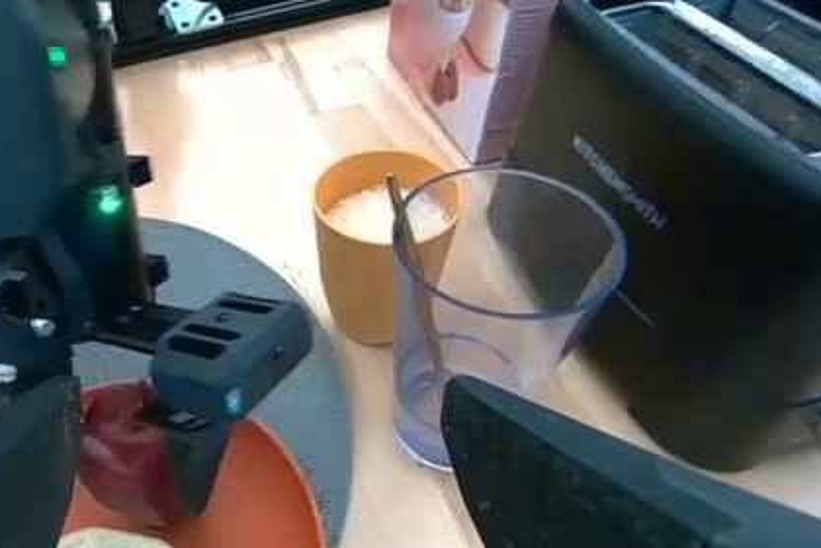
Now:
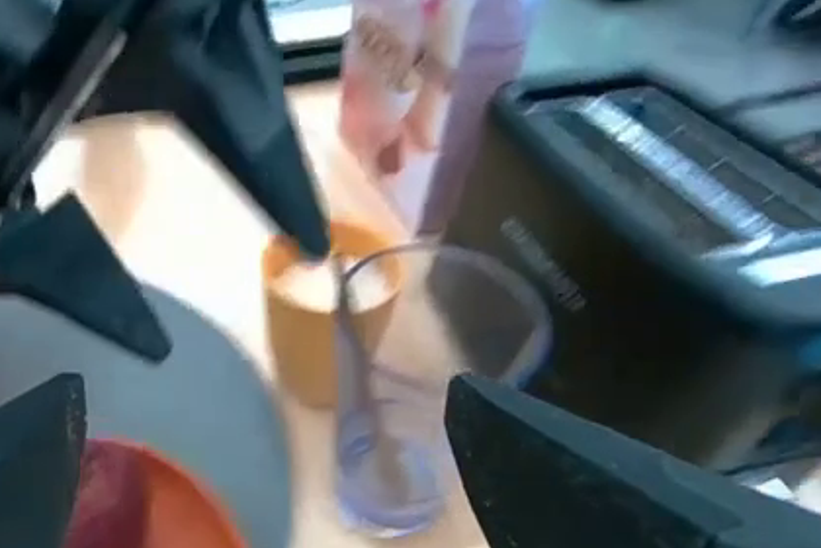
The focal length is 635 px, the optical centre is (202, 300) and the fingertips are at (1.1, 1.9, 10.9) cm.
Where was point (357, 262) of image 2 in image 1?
[411, 191]
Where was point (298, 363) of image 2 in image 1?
[353, 298]
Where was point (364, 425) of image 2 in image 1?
[425, 361]
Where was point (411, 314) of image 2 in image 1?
[471, 244]
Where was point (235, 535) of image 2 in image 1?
[296, 472]
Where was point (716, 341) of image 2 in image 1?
out of view
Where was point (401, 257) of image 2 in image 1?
[460, 183]
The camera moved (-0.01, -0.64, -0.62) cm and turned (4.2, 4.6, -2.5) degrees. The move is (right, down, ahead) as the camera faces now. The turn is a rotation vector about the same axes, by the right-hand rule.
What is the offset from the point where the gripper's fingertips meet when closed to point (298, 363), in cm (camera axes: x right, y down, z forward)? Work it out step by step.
In image 1: (353, 298)
Lens distortion: small, but the point shifts too little to triangulate reliably
Estimated depth ≈ 37.4 cm
Right of the camera = (x - centre x) * depth / focal length = (298 - 202) * 37.4 / 635 = 5.7 cm
Down from the camera = (y - centre y) * depth / focal length = (363 - 300) * 37.4 / 635 = 3.7 cm
From the fingertips = (right, down, depth) - fingertips = (5.7, 3.7, 37.4) - (1.1, 1.9, 10.9) = (4.6, 1.8, 26.5) cm
Is that point where the fingertips would close? no
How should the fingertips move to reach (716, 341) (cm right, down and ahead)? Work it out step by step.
In image 1: out of view, so can't triangulate
Estimated depth ≈ 25.9 cm
Right of the camera ≈ 21.2 cm
Down from the camera ≈ 1.7 cm
From the fingertips = (right, down, depth) - fingertips = (21.2, 1.7, 25.9) - (1.1, 1.9, 10.9) = (20.1, -0.2, 15.0) cm
Is that point where the fingertips would close? no
